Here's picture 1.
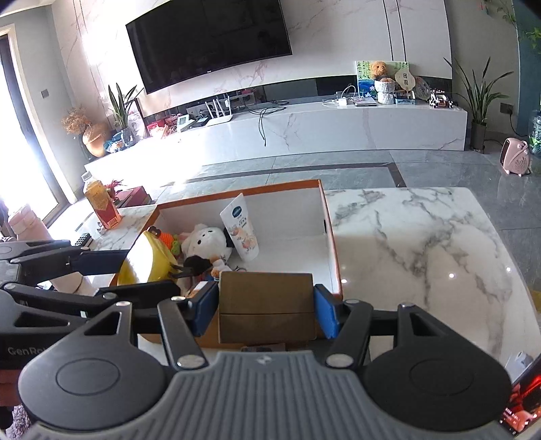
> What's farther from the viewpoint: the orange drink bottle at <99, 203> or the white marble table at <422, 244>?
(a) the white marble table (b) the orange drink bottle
(b) the orange drink bottle
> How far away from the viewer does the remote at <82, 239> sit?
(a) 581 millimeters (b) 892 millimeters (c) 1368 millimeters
(a) 581 millimeters
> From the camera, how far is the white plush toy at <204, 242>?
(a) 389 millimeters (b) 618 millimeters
(a) 389 millimeters
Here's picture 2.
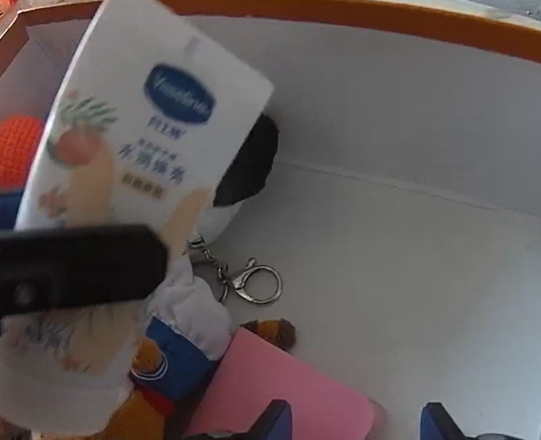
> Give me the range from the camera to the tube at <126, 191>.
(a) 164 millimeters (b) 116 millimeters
(b) 116 millimeters
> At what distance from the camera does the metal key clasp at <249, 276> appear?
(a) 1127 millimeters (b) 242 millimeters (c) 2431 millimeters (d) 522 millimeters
(b) 242 millimeters
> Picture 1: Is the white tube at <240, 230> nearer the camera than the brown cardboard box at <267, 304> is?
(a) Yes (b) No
(b) No
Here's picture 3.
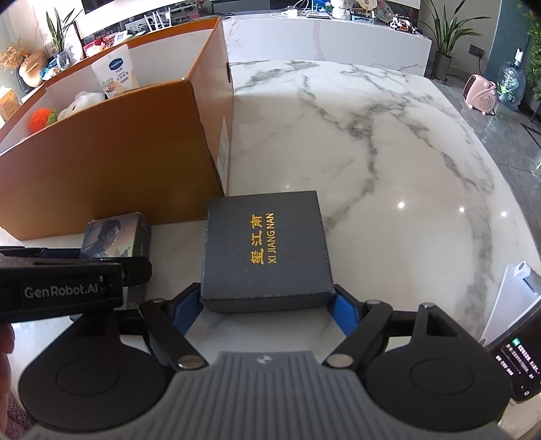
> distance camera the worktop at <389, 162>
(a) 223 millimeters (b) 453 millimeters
(a) 223 millimeters
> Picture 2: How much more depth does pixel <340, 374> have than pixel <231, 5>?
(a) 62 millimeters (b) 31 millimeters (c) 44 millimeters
(b) 31 millimeters
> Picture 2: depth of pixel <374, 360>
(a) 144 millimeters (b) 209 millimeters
(b) 209 millimeters
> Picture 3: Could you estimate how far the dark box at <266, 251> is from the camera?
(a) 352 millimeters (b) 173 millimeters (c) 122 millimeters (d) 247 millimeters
(c) 122 millimeters
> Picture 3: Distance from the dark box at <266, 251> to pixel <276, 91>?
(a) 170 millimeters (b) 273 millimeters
(b) 273 millimeters
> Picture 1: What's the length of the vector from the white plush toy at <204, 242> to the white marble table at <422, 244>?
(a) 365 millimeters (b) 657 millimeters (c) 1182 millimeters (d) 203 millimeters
(a) 365 millimeters
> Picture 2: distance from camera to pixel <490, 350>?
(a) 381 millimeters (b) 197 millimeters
(b) 197 millimeters
